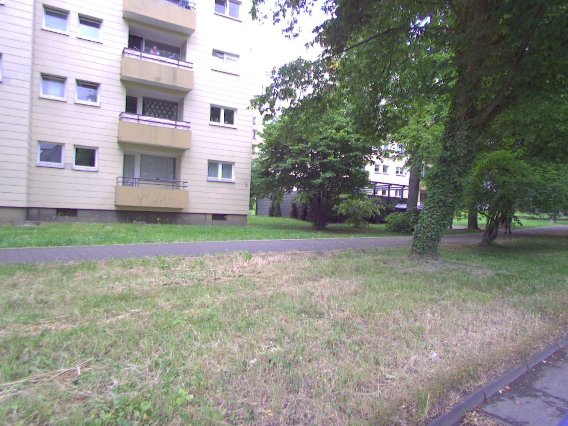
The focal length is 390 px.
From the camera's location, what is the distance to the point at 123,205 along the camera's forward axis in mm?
16995

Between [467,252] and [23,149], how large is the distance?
49.4 feet

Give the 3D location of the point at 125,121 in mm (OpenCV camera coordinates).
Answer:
(-6642, -3712, 16207)

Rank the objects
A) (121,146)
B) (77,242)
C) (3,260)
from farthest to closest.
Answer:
(121,146) > (77,242) > (3,260)

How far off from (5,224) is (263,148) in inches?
436

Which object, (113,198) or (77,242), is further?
(113,198)

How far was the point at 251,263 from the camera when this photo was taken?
7701 mm

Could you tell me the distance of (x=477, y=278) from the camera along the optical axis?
272 inches

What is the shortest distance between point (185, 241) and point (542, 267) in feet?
28.8

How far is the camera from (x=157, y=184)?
60.6ft

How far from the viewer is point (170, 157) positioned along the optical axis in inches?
750

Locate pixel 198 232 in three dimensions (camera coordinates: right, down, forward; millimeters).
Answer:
(-3145, 678, 14245)

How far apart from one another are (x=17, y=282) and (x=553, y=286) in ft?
27.2

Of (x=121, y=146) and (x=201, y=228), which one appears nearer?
(x=201, y=228)

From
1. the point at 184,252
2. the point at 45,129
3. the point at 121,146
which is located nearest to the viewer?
the point at 184,252

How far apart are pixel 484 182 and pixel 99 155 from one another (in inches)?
576

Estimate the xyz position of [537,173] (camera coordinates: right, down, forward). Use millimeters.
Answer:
(6701, -1001, 10556)

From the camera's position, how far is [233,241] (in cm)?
1156

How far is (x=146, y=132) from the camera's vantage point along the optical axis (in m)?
16.7

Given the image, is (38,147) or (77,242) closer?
(77,242)

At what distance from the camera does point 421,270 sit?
7673 mm

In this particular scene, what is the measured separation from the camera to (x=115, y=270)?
6.23m

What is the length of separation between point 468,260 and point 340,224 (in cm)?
1355
